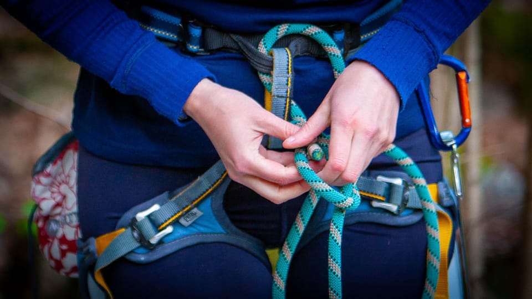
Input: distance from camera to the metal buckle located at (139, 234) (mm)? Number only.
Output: 733
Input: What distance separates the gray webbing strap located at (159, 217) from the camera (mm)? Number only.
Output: 735
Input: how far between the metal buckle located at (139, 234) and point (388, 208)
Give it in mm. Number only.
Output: 247
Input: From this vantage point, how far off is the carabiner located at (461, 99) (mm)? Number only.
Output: 790
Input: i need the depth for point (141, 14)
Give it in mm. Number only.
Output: 742
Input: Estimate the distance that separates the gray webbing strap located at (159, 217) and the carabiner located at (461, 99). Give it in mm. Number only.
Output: 332
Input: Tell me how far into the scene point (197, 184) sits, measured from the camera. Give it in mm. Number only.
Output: 745
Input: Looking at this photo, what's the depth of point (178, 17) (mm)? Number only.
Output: 737
